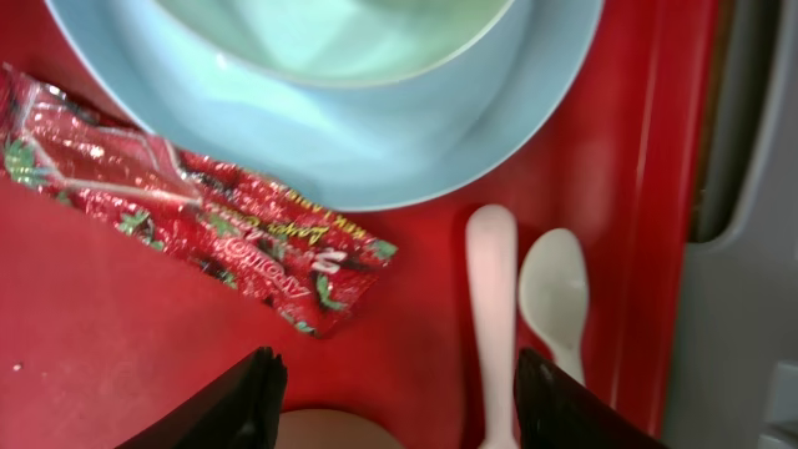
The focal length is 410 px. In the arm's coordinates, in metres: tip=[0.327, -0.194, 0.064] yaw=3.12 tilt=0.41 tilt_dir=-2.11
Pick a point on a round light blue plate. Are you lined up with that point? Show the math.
Round light blue plate: pixel (372, 185)
Going straight down, the gripper lands at: (362, 295)
Error right in the image ~ 0.003 m
Error up in the image ~ 0.043 m
Image right, in the arm's axes = (cos(yaw), sin(yaw)) = (cos(3.12), sin(3.12)) = (-1.000, 0.022)
Image up, in the arm's axes = (-sin(yaw), cos(yaw)) = (-0.022, -1.000)
Move = error right * image right + error up * image up = 0.003 * (-1.000, 0.022) + 0.043 * (-0.022, -1.000) = (-0.004, -0.043) m
Goal = tip + move = (0.327, -0.194) + (-0.004, -0.043) = (0.323, -0.237) m
Length of the move = sqrt((-0.004)**2 + (-0.043)**2) = 0.043 m
Lined up (within 0.02 m)? 0.043 >= 0.02, so no
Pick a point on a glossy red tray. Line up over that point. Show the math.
Glossy red tray: pixel (126, 328)
Going straight down, the gripper lands at: (362, 295)
Error right in the image ~ -0.088 m
Error up in the image ~ -0.012 m
Image right, in the arm's axes = (cos(yaw), sin(yaw)) = (cos(3.12), sin(3.12)) = (-1.000, 0.022)
Image up, in the arm's axes = (-sin(yaw), cos(yaw)) = (-0.022, -1.000)
Move = error right * image right + error up * image up = -0.088 * (-1.000, 0.022) + (-0.012) * (-0.022, -1.000) = (0.088, 0.010) m
Goal = tip + move = (0.327, -0.194) + (0.088, 0.010) = (0.415, -0.184) m
Length of the move = sqrt(0.088**2 + 0.010**2) = 0.089 m
Already lined up (within 0.02 m)? 0.089 >= 0.02, so no
